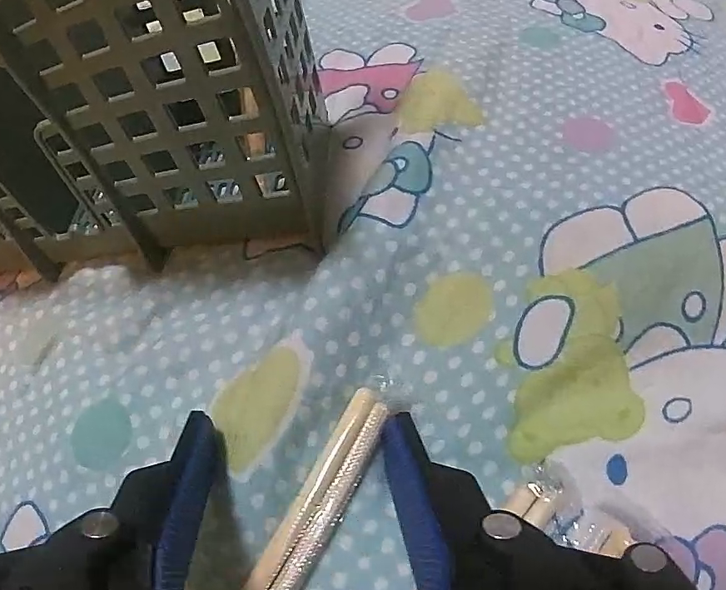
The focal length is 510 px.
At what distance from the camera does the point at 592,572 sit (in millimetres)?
73

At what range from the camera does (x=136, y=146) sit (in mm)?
124

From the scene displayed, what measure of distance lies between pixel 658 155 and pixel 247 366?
154 millimetres

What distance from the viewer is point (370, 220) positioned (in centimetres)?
14.8

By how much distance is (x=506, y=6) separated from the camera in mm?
228

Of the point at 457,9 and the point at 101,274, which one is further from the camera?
the point at 457,9

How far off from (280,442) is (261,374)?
0.020 meters

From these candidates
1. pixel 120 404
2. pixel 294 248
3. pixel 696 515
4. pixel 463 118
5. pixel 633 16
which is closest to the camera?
pixel 696 515

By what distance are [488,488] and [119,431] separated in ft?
0.327

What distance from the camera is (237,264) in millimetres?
156

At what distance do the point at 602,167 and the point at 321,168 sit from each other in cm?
9.4

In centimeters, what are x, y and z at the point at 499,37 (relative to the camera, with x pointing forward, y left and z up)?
(21.0, -6.6, 11.8)

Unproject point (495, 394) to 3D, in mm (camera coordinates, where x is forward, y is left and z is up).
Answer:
(122, -33, -24)

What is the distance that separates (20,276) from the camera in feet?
0.554

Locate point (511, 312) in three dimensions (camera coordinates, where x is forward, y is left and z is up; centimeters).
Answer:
(13.1, -3.9, -0.4)

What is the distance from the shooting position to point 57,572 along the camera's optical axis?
6.0 cm

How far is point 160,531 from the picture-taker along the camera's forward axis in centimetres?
7.8

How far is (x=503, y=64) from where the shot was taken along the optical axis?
0.197m

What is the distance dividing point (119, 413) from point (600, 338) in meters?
0.134

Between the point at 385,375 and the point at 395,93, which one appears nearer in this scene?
the point at 385,375

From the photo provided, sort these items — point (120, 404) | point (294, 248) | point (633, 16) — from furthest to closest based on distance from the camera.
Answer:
point (633, 16)
point (294, 248)
point (120, 404)

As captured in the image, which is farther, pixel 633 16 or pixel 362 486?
pixel 633 16

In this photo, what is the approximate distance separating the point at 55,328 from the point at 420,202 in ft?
0.421
